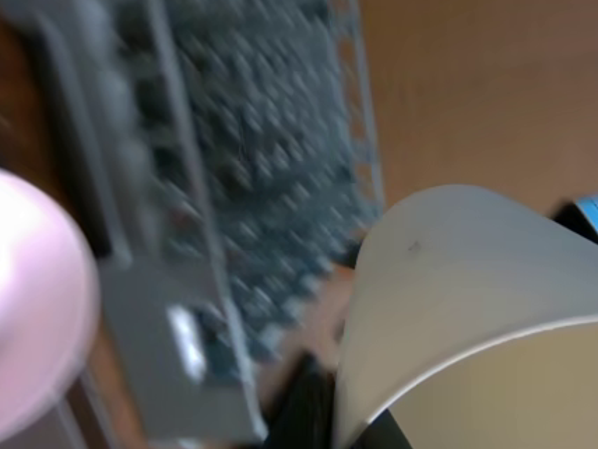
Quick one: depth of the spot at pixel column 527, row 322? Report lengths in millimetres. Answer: It's about 68 mm away.
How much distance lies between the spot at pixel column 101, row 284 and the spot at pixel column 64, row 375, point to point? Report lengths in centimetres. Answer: Roughly 9 cm in a straight line.
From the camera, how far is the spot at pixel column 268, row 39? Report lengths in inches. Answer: Roughly 22 in.
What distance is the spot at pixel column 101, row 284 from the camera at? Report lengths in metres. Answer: That's 0.32 m.
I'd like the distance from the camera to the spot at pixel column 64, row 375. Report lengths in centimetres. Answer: 24 cm, roughly.
